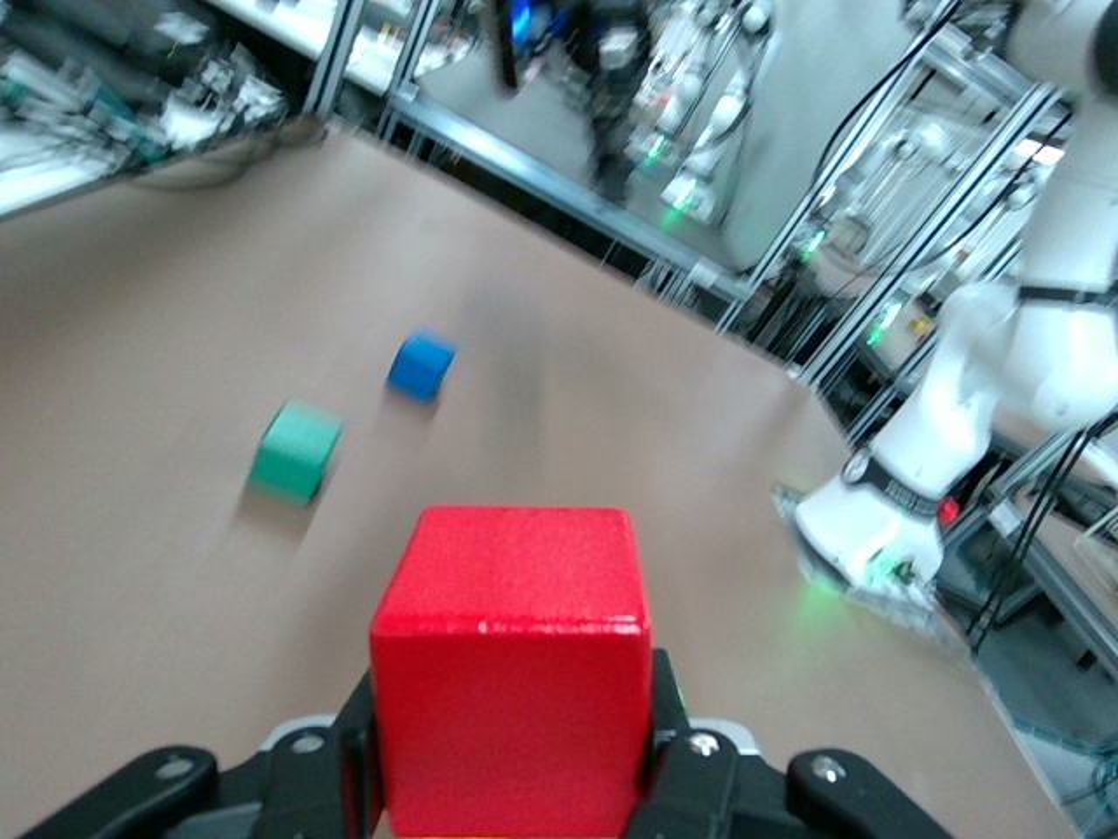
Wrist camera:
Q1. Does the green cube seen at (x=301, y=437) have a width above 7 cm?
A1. No

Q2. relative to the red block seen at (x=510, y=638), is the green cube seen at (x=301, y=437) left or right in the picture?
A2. Left

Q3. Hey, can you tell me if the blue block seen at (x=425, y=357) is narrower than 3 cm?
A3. No

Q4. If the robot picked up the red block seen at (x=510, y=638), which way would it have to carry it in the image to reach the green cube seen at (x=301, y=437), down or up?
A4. Up

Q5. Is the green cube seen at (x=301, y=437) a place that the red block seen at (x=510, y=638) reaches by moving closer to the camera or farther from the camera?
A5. Farther

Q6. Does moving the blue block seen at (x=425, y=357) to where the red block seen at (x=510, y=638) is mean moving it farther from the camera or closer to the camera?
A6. Closer

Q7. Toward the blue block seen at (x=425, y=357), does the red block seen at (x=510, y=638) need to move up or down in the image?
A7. Up

